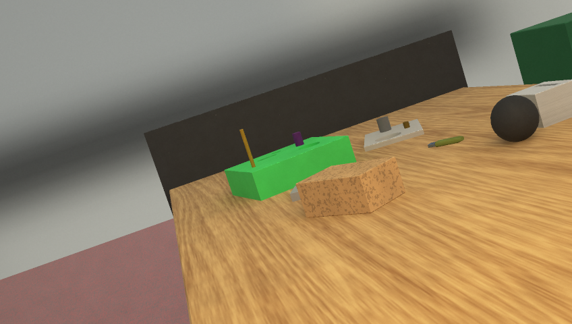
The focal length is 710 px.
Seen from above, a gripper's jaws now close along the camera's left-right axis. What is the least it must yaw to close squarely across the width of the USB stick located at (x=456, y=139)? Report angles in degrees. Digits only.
52
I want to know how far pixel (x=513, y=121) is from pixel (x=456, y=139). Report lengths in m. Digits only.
0.15
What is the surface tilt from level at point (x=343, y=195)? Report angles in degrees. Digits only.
90
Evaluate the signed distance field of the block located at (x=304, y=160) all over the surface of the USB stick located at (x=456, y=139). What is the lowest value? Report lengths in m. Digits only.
0.12
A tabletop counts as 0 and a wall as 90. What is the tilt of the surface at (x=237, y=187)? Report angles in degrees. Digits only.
90
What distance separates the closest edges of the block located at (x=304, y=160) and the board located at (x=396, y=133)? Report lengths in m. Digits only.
0.05
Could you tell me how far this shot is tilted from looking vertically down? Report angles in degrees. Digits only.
82
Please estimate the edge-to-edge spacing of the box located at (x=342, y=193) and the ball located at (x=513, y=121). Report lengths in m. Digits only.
0.15
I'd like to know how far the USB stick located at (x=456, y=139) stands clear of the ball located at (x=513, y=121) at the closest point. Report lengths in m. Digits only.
0.09
